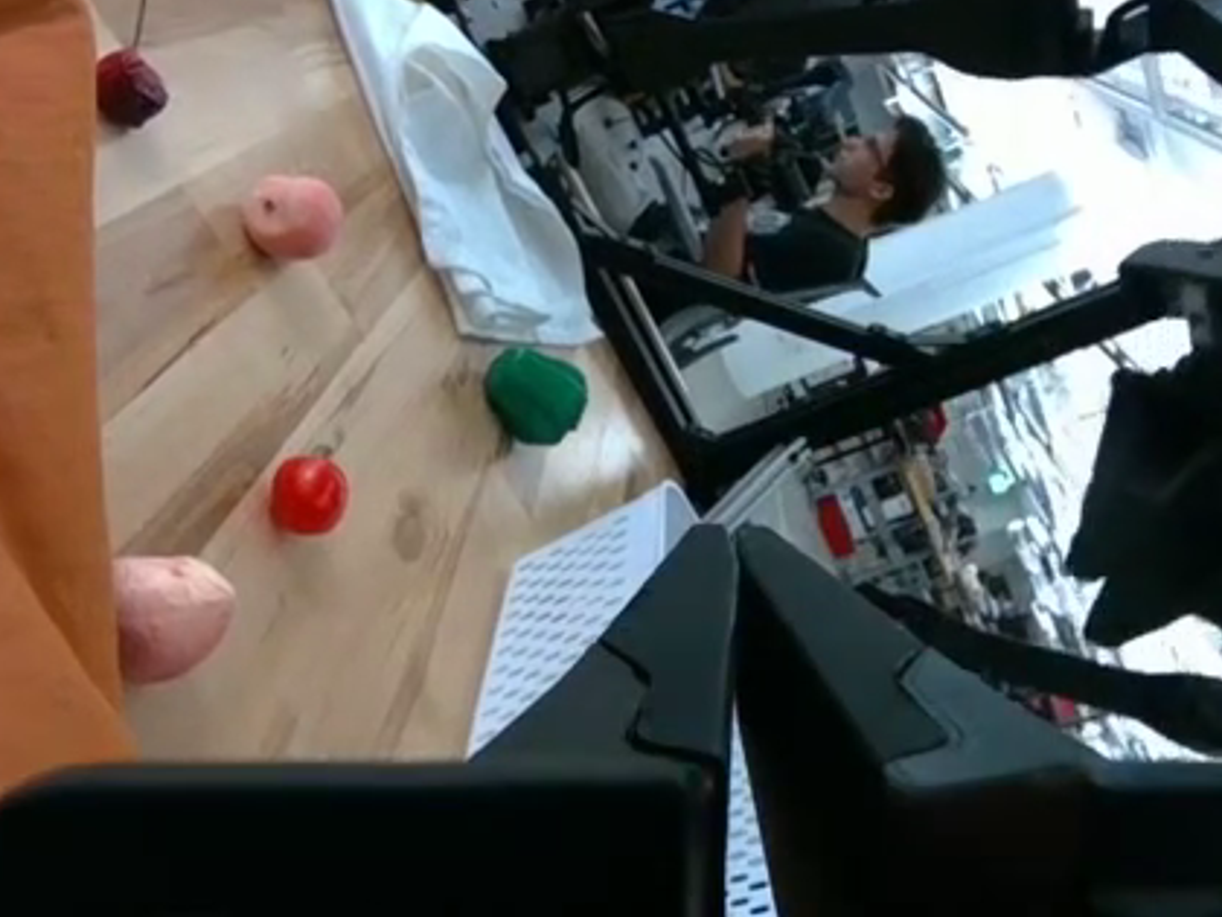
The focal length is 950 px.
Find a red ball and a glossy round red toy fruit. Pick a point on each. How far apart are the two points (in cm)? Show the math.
Red ball: at (135, 97), depth ≈ 29.1 cm
Glossy round red toy fruit: at (309, 502), depth ≈ 30.2 cm
Offset across the image ≈ 13.7 cm
Depth offset = 30.2 - 29.1 = 1.1 cm
Distance = √(offset across the image² + depth offset²) = √(13.7² + 1.1²) = 13.7 cm
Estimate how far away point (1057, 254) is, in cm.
343.2
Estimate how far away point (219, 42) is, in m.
0.37
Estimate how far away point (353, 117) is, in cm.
46.4
